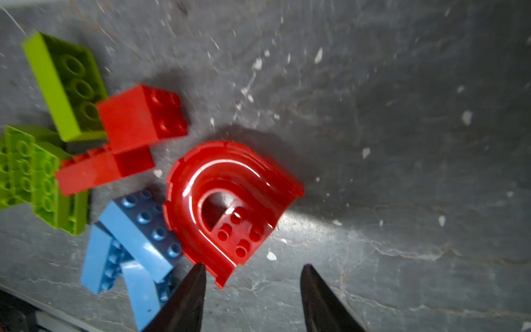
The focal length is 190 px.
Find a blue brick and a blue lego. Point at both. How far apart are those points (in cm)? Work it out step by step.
Blue brick: at (131, 217), depth ~ 13.5 cm
Blue lego: at (106, 251), depth ~ 14.6 cm
Offset across the image ~ 4.0 cm
Depth offset = 14.6 - 13.5 = 1.1 cm
Straight-line distance = sqrt(offset across the image**2 + depth offset**2) = sqrt(4.0**2 + 1.1**2) = 4.1 cm
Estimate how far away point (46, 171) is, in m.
0.15
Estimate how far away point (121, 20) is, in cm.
13.5
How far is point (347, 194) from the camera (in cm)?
12.3
